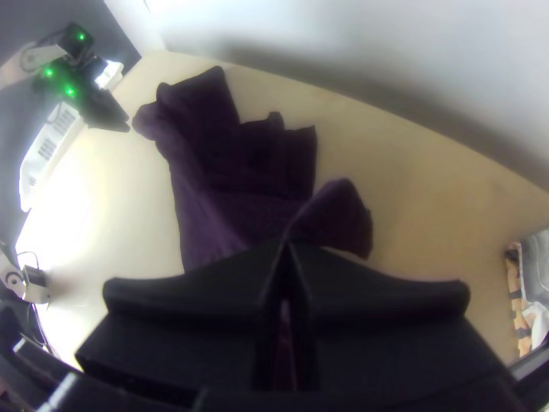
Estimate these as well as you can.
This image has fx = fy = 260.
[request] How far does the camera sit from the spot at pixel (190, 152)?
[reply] 36.0 centimeters
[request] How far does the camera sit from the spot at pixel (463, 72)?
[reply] 35.3 centimeters
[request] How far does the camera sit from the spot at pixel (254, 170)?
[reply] 34.2 centimeters
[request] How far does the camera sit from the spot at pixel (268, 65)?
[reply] 73.7 centimeters
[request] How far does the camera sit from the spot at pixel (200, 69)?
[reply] 50.4 centimeters
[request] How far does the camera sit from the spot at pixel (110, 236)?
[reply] 40.2 centimeters
